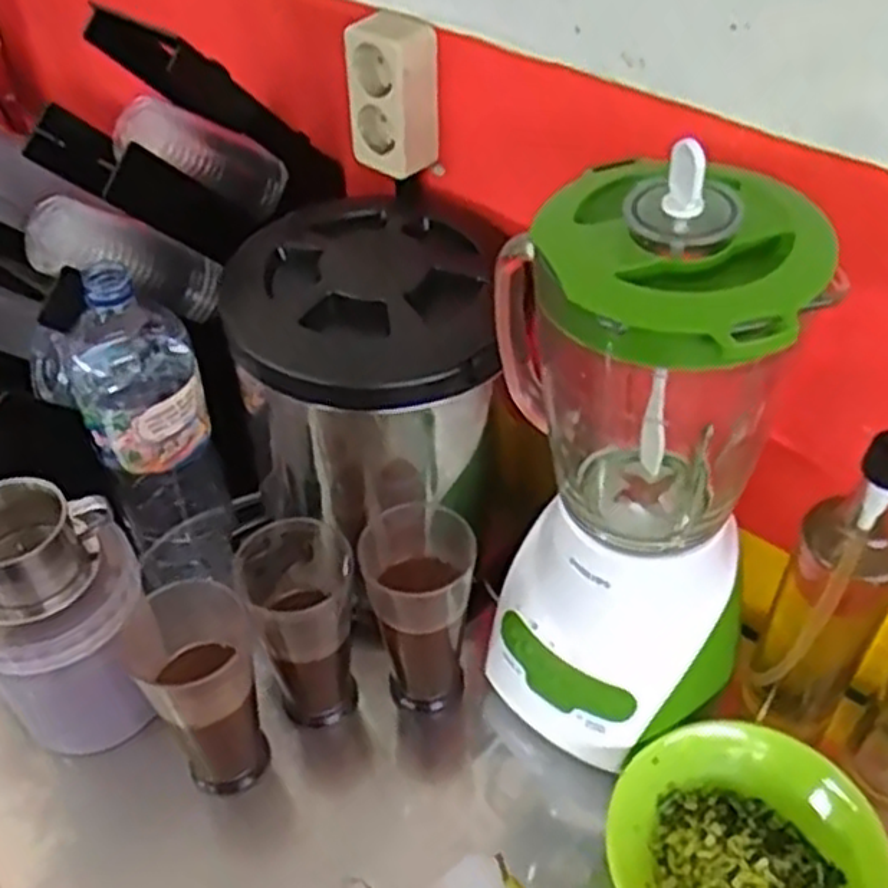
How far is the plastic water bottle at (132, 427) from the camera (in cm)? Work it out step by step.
Endpoints: (77, 294), (231, 564)
Actual size: about 23.7 cm
Apparent size = sqrt((231 - 77)^2 + (564 - 294)^2) = 311 px
Focal length: about 930 px
Depth = focal length * actual size / apparent size = 930 * 23.7 / 311 = 70.9 cm
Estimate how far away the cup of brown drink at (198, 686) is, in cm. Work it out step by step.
Endpoints: (179, 581), (210, 793)
Actual size: about 14.8 cm
Apparent size = sqrt((210 - 179)^2 + (793 - 581)^2) = 214 px
Depth = focal length * actual size / apparent size = 930 * 14.8 / 214 = 64.3 cm
